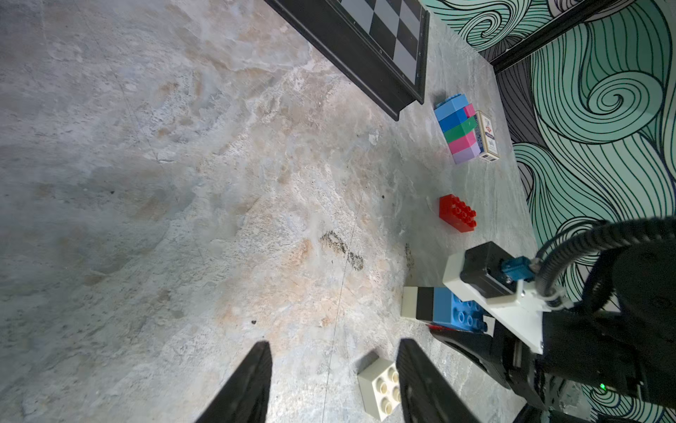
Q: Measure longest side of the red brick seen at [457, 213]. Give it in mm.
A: It's about 70mm long.
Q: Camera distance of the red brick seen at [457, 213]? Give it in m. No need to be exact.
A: Its depth is about 0.34m.
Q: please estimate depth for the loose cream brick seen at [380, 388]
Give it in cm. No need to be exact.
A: Roughly 20cm from the viewpoint.
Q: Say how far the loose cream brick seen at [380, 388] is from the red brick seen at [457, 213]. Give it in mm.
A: I get 245mm.
